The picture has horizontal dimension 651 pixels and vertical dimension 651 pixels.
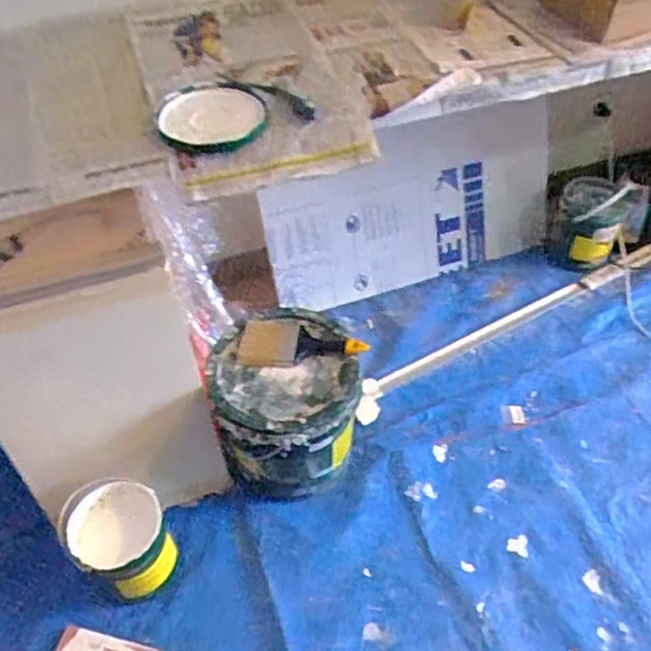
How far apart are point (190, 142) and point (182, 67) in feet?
0.801

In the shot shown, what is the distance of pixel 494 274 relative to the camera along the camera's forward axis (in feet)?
6.544

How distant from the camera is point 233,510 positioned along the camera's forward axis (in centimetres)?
148.6

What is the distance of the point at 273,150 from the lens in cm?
100.9

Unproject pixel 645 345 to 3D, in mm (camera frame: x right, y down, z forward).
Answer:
(872, 54, 1805)

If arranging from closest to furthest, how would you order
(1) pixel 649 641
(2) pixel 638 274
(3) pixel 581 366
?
(1) pixel 649 641, (3) pixel 581 366, (2) pixel 638 274

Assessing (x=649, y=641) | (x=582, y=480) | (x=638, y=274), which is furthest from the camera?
(x=638, y=274)

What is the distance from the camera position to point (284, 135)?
1018 mm

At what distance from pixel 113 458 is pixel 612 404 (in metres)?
1.208

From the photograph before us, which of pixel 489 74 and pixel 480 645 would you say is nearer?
pixel 489 74

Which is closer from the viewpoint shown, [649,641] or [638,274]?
[649,641]

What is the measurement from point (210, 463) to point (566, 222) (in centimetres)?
124.3

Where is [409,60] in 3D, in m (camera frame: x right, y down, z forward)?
(0.146, -0.459, 1.149)

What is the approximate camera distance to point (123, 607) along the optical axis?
4.602 ft

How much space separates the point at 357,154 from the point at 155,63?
0.411 meters

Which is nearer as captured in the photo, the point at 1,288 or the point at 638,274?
the point at 1,288

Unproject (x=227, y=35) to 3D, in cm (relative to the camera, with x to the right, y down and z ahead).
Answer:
(-18.2, -53.8, 122.9)

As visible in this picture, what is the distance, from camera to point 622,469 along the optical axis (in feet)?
5.083

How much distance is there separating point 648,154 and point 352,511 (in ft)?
4.643

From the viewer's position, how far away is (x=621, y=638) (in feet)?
4.252

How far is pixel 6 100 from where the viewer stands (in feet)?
3.536

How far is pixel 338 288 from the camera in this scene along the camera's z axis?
190.3cm

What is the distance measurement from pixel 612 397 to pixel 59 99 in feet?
4.662
